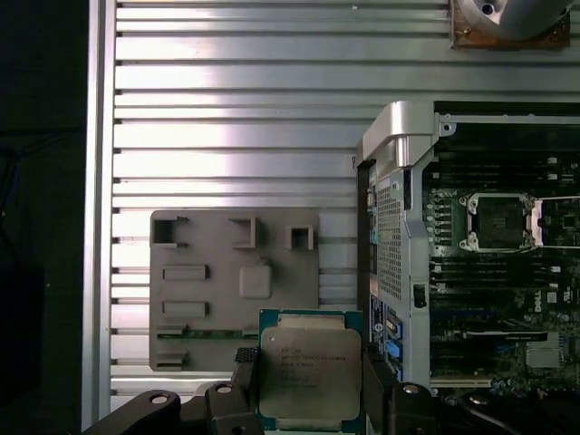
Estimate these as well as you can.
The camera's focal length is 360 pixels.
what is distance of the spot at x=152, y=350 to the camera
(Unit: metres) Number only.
0.461
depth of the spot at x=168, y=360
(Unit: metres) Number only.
0.439
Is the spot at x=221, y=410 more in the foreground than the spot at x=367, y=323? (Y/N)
Y
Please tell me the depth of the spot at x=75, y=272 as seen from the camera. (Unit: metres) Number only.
1.313
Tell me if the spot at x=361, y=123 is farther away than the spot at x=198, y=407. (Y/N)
Y
